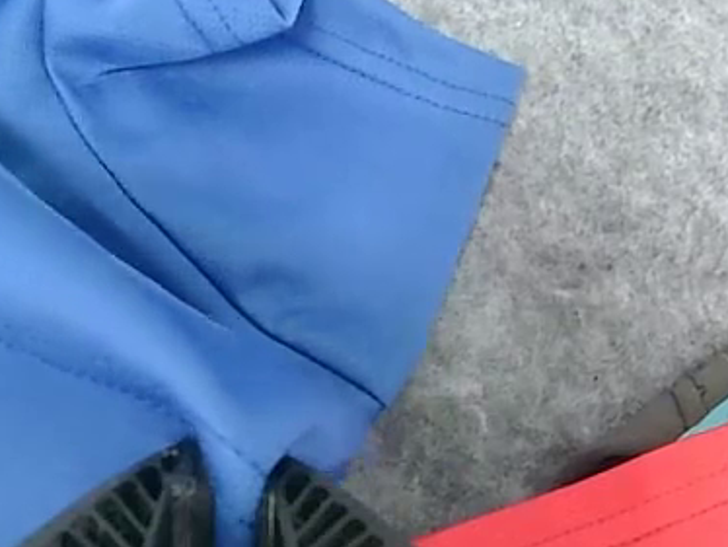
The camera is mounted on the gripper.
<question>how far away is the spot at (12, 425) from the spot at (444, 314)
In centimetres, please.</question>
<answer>11.8 centimetres</answer>
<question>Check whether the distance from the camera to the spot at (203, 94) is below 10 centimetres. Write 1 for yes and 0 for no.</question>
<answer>0</answer>
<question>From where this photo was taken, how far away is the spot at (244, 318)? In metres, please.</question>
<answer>0.207 metres</answer>
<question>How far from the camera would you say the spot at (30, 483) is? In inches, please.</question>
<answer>6.4 inches</answer>
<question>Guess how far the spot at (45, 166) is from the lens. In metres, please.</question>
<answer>0.181 metres</answer>
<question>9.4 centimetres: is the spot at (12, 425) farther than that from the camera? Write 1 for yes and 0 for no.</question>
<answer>1</answer>
